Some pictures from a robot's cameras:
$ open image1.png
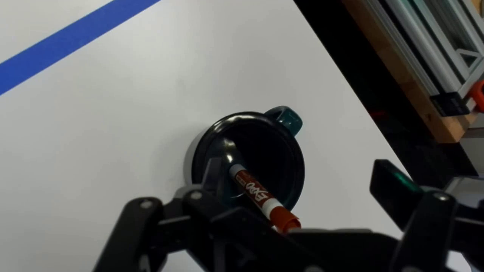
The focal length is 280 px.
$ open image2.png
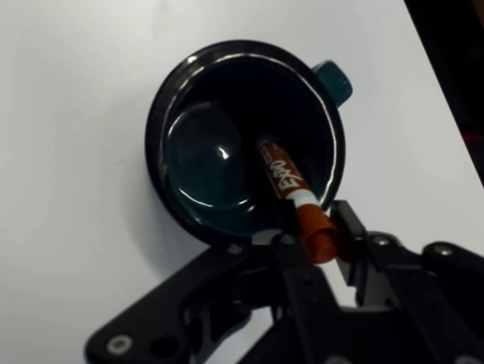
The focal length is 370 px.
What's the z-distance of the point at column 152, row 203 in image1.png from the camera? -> Approx. 108mm
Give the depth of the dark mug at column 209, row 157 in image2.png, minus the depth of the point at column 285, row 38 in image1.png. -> -114mm
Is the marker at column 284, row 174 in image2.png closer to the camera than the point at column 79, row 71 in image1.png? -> Yes
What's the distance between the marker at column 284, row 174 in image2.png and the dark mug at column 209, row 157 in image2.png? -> Approx. 69mm
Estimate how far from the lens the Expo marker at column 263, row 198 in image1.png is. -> Approx. 237mm
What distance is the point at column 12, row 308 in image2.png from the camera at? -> Approx. 234mm
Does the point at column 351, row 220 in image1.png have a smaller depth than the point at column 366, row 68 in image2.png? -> No
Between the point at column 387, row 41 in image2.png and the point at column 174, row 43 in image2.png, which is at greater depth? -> The point at column 387, row 41 in image2.png
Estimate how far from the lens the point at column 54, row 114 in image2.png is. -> Approx. 237mm
